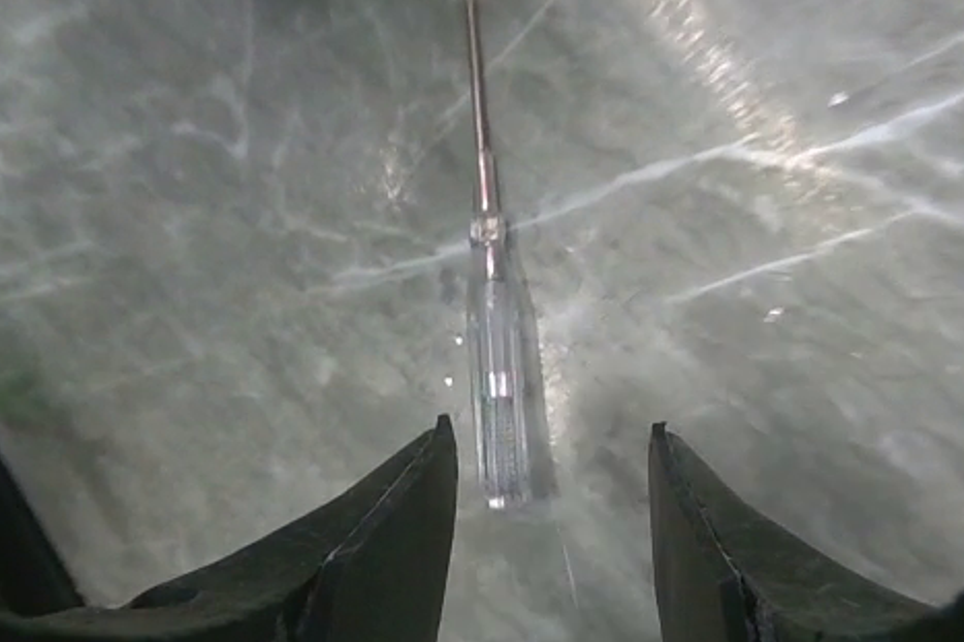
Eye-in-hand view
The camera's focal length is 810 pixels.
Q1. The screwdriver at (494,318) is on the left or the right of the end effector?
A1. left

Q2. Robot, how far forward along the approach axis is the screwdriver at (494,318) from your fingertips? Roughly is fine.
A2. 5 centimeters

